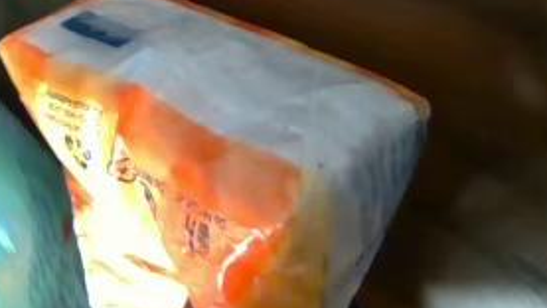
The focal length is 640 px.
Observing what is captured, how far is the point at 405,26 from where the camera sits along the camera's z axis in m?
0.074

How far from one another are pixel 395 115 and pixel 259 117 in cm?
1.5

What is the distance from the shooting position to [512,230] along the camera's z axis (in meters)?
0.081

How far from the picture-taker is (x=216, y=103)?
0.237 feet

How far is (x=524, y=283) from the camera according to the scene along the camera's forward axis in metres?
0.084

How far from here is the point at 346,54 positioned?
0.082 metres

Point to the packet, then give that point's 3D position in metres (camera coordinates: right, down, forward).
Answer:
[224,202], at (-0.005, 0.005, 0.066)

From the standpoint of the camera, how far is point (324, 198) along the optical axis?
65 millimetres

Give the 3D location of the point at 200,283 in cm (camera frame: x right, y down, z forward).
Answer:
(-0.8, 1.4, 7.1)

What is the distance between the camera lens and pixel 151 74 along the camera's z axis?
0.252 feet

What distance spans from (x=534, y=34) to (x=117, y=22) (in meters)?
0.052

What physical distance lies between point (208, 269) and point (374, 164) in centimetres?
2.1

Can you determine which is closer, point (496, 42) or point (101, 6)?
point (496, 42)

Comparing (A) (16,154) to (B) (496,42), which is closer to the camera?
(B) (496,42)

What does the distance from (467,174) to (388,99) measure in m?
0.015

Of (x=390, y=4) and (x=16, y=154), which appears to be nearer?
(x=390, y=4)

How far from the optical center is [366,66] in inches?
3.18

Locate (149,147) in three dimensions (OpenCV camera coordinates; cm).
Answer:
(-1.4, -0.1, 7.2)
